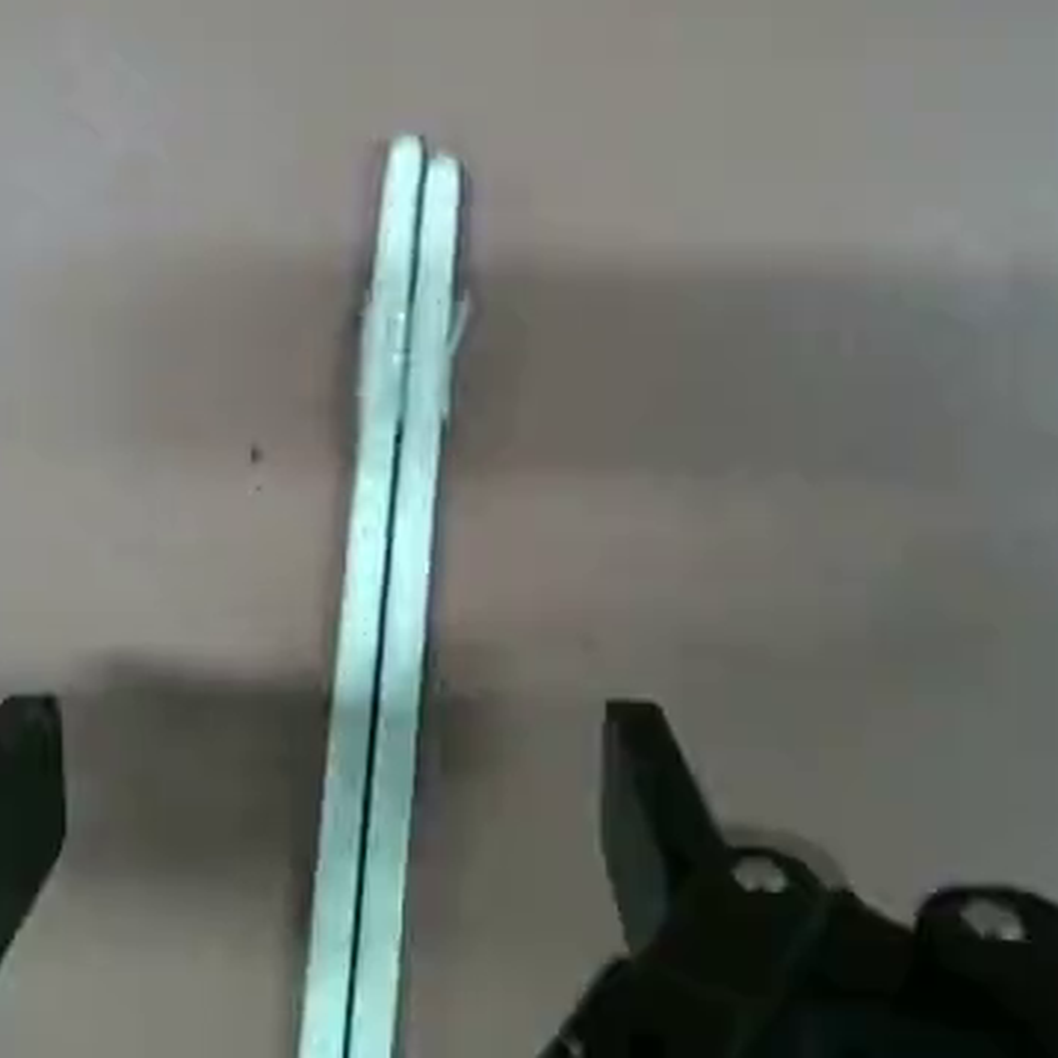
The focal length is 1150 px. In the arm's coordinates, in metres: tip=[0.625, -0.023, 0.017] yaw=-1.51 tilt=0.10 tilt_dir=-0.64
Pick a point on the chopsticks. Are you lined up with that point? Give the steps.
Chopsticks: pixel (397, 527)
Where the gripper would land: (338, 700)
Gap right in the picture ≈ 0.010 m
Gap up in the picture ≈ 0.026 m
Picture right, in the arm's axes = (cos(yaw), sin(yaw)) = (cos(-1.51), sin(-1.51)) = (0.061, -0.998)
Picture up, in the arm's axes = (-sin(yaw), cos(yaw)) = (0.998, 0.061)
Move = gap right * picture right + gap up * picture up = 0.010 * (0.061, -0.998) + 0.026 * (0.998, 0.061) = (0.027, -0.008) m
Goal = tip + move = (0.625, -0.023) + (0.027, -0.008) = (0.652, -0.031) m
Length of the move = sqrt(0.027^2 + (-0.008)^2) = 0.028 m
Lined up (within 0.02 m)? 0.028 >= 0.02, so no
